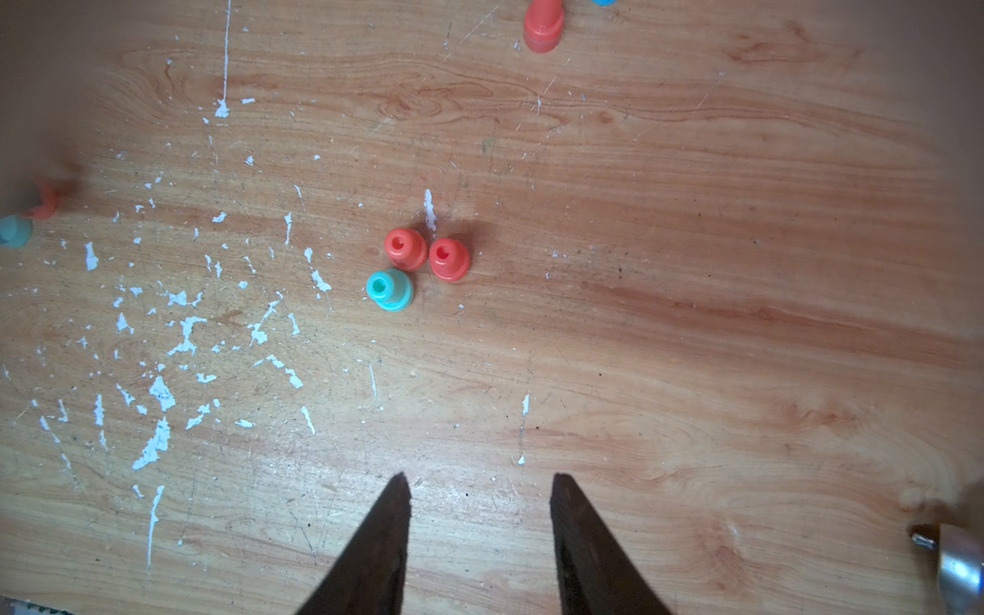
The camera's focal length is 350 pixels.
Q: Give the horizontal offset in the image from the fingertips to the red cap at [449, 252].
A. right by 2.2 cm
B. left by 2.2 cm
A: B
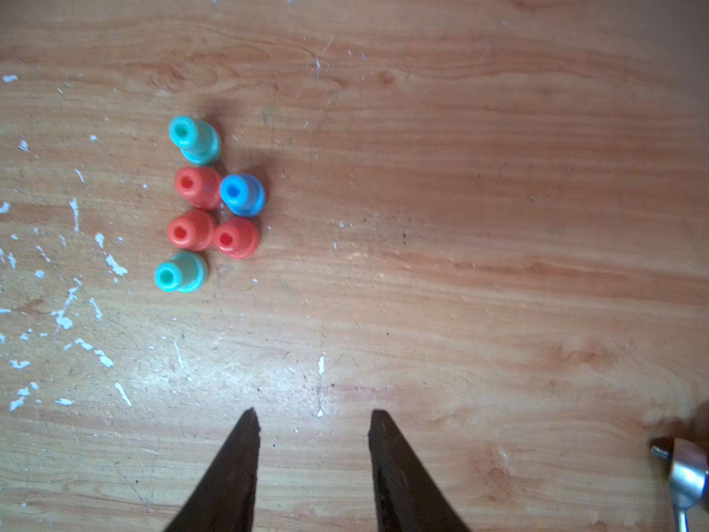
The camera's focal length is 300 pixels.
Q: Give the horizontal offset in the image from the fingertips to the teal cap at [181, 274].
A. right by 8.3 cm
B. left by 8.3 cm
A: B
